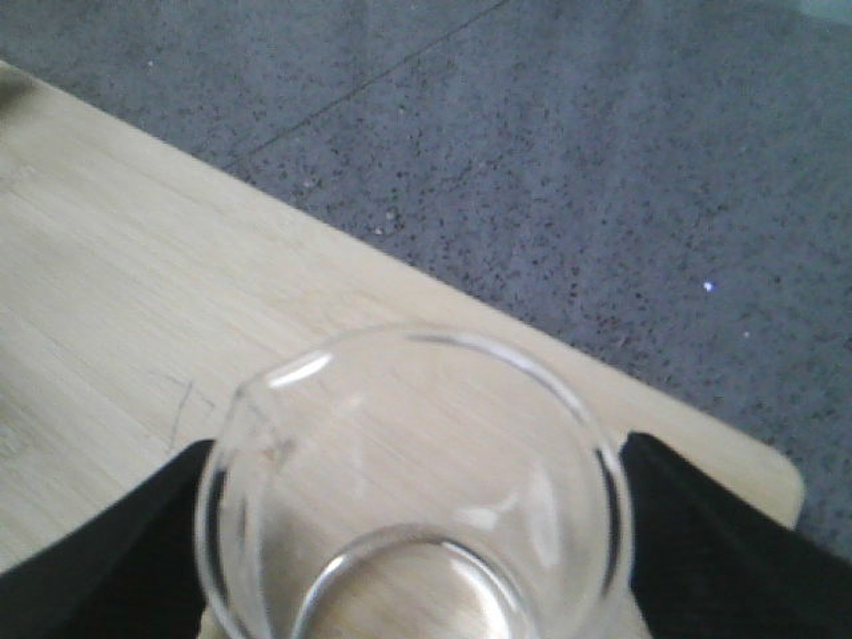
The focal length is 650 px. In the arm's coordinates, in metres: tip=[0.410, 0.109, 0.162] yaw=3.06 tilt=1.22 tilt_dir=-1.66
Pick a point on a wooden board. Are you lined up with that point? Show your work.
Wooden board: pixel (161, 282)
Spot straight below the gripper: (433, 553)
Offset right in the picture ≈ -0.074 m
Offset up in the picture ≈ 0.078 m
Picture right, in the arm's axes = (cos(yaw), sin(yaw)) = (cos(3.06), sin(3.06)) = (-0.997, 0.082)
Picture up, in the arm's axes = (-sin(yaw), cos(yaw)) = (-0.082, -0.997)
Move = offset right × picture right + offset up × picture up = -0.074 × (-0.997, 0.082) + 0.078 × (-0.082, -0.997) = (0.067, -0.084) m
New position = tip + move = (0.410, 0.109) + (0.067, -0.084) = (0.477, 0.025) m
Length of the move = √(0.067² + (-0.084)²) = 0.107 m
Lined up (within 0.02 m)? 0.107 ≥ 0.02, so no
